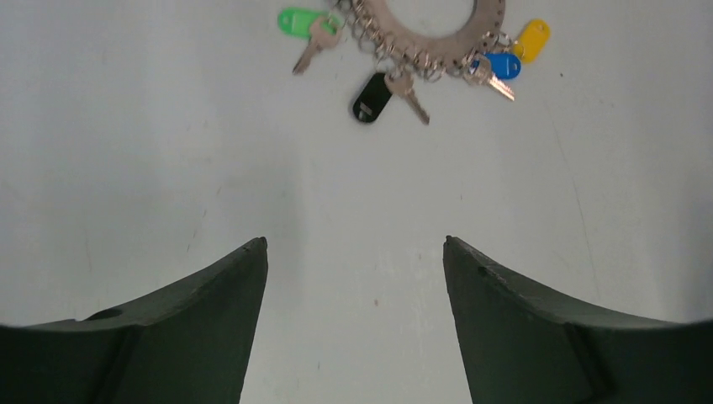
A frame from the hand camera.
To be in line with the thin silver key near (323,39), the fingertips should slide 1.1 inches to the left.
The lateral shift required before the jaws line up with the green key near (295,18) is 1.9 inches to the left.
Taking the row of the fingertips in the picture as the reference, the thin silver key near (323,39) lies above it.
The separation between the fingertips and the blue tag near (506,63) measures 9.9 inches.
